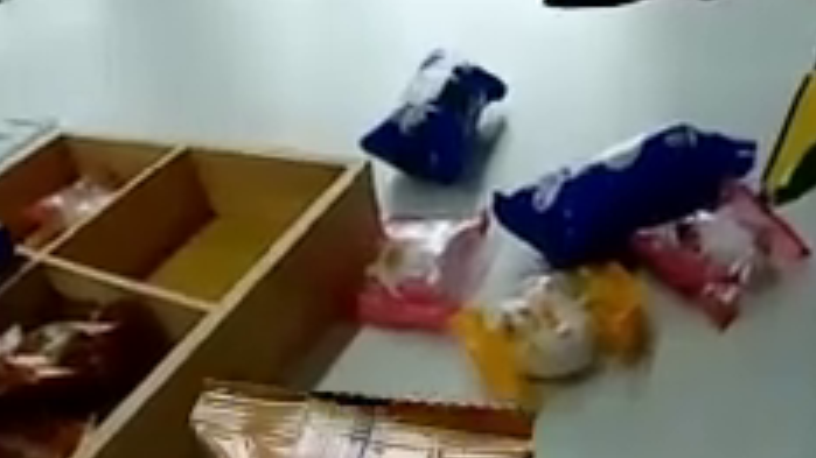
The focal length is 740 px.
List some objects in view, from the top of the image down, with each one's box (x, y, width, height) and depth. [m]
blue snack packet: [361, 49, 147, 136], 0.353 m
blue snack packet: [494, 126, 262, 143], 0.272 m

